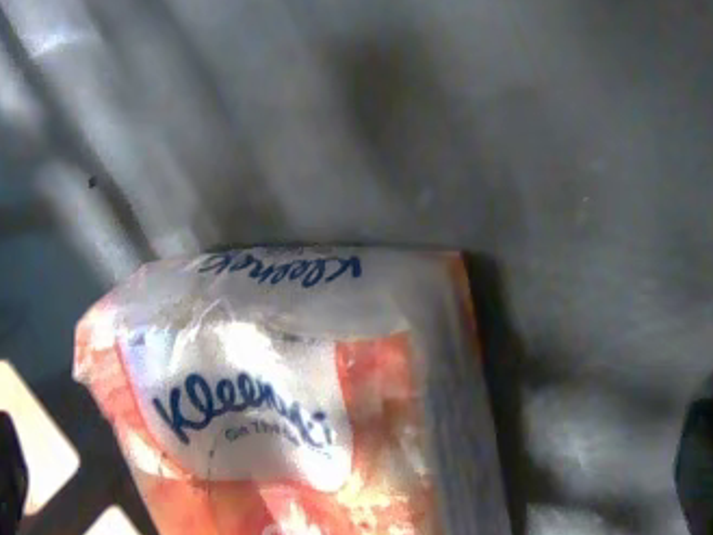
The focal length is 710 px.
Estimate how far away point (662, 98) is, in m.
0.077
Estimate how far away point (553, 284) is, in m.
0.094
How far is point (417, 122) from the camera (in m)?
0.090
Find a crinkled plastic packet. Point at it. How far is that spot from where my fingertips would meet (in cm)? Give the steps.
Where the fingertips would meet: at (349, 450), depth ≈ 9.5 cm
Crinkled plastic packet: at (280, 360), depth ≈ 8.6 cm
Ahead = object depth - fingertip depth = 8.6 - 9.5 = -0.9 cm
Right of the fingertips ≈ -0.8 cm
Down from the fingertips ≈ -1.4 cm
Total distance = √(ahead² + right² + down²) = √((-0.9)² + (-0.8)² + (-1.4)²) = 1.8 cm
